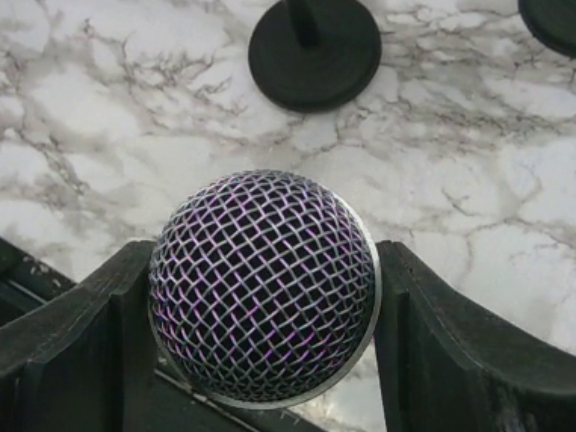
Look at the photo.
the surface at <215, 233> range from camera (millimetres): 120
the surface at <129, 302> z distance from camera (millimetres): 113
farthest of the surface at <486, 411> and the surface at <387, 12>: surface at <387, 12>
